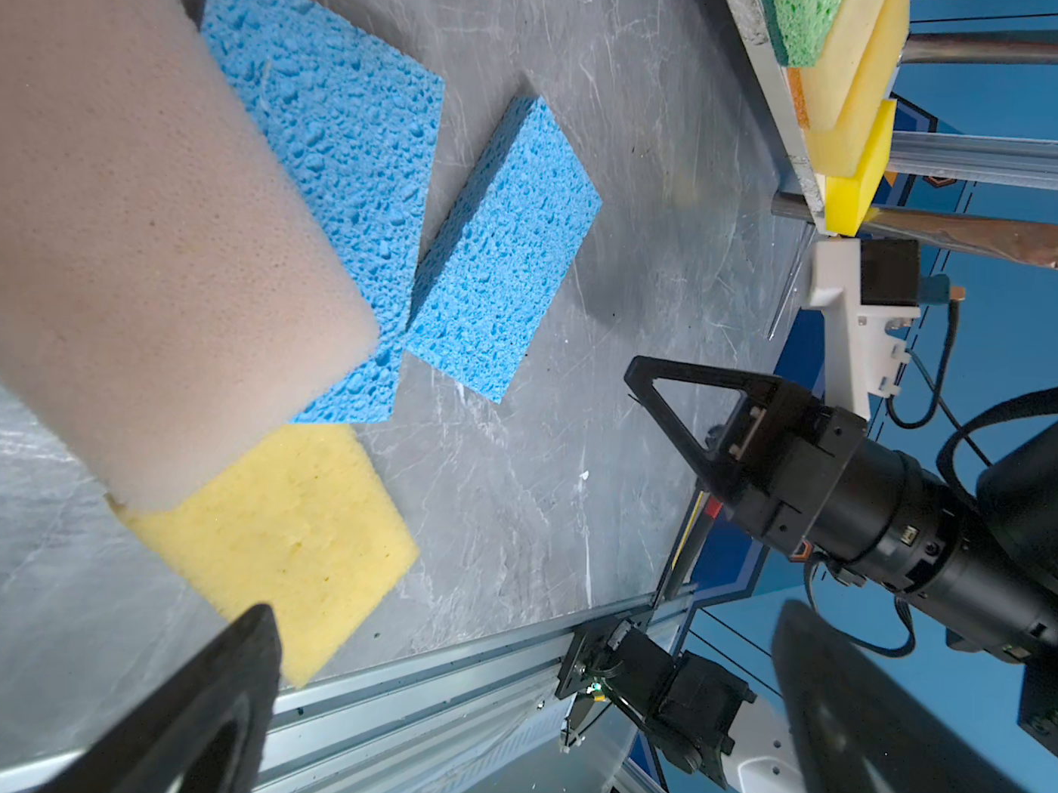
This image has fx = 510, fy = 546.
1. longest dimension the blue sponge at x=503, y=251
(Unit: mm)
Around 121mm
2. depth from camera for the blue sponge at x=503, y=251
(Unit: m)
Around 0.239m
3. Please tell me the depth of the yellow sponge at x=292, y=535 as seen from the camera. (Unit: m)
Around 0.191m
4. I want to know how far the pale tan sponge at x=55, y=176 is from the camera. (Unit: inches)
Around 4.0in
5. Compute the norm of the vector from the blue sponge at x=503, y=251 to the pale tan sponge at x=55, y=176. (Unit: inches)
Around 6.3in
